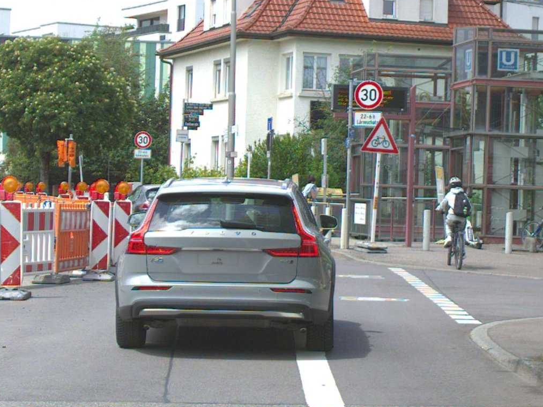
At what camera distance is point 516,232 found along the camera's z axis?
42.4 meters

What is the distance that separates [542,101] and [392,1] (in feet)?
101

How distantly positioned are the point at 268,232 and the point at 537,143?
28.5 meters

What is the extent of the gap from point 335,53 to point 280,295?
5752 cm

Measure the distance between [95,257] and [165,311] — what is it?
42.0ft

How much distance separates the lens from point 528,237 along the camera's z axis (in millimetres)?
39147

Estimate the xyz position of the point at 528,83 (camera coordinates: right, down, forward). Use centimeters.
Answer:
(584, -272, 4223)

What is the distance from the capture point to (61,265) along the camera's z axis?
25.3m

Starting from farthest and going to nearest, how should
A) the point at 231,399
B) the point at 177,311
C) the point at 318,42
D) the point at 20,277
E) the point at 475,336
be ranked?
the point at 318,42 > the point at 20,277 > the point at 475,336 > the point at 177,311 > the point at 231,399

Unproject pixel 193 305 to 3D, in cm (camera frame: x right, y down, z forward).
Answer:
(-62, 80, 1450)

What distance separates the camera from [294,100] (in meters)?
72.7

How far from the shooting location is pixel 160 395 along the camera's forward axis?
41.3 feet

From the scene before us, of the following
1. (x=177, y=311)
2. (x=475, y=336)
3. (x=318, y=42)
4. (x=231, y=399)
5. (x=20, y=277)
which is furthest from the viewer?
(x=318, y=42)

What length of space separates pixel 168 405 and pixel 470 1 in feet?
210

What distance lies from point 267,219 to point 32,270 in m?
8.06

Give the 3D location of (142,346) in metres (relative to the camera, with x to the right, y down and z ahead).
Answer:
(-1.08, 1.18, 15.30)

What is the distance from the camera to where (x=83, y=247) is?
86.5 feet

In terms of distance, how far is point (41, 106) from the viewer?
72.6m

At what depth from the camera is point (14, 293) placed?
21.6m

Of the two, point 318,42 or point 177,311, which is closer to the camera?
point 177,311

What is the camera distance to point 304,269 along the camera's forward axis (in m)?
14.6

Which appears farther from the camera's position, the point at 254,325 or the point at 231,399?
the point at 254,325

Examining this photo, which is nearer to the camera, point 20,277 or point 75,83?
point 20,277
